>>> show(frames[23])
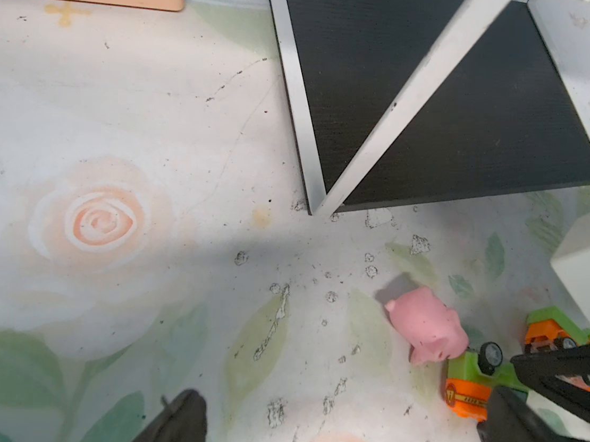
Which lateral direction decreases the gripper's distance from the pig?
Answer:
Right
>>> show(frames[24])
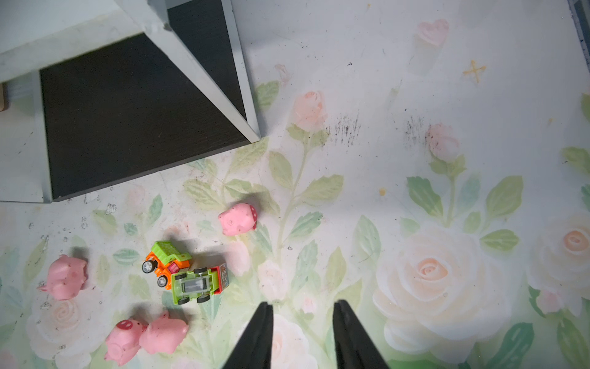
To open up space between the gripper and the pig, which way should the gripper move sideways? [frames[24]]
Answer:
Right
